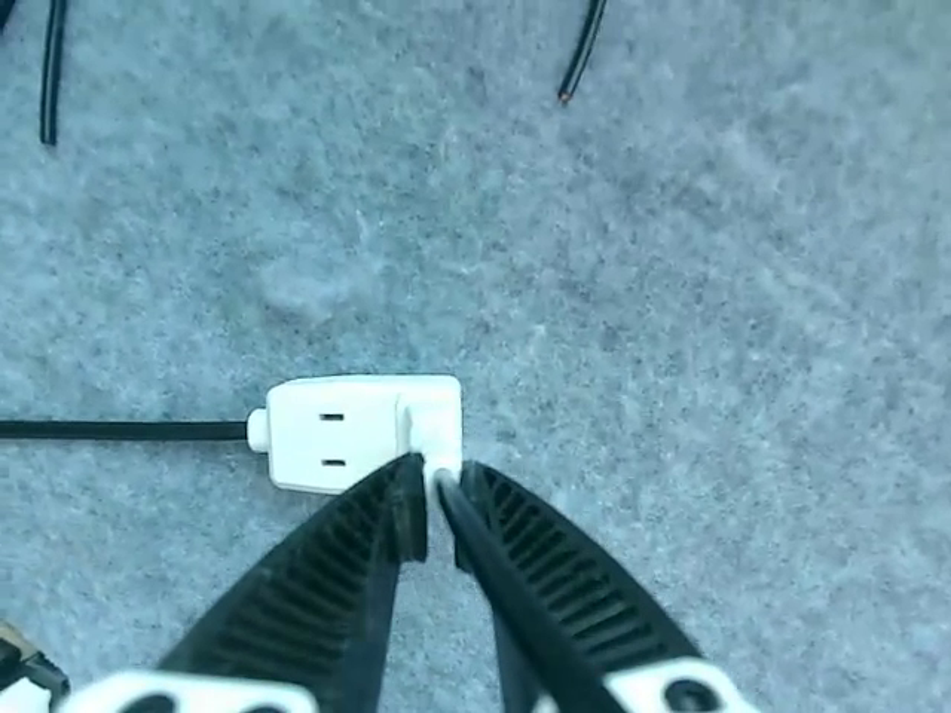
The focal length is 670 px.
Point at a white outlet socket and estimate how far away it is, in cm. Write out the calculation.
Location: (335, 431)
Edge pixels: (249, 440), (461, 426)
Size in pixels = √((461 - 249)² + (440 - 426)²) = 212 px
True size ≈ 5.8 cm
Depth = focal length · true size / size in pixels = 670 · 5.8 / 212 = 18.3 cm
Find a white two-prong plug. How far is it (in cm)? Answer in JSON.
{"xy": [431, 410], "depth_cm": 16.8}
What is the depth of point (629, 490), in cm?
18.8
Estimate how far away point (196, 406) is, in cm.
19.1
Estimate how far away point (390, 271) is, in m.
0.18
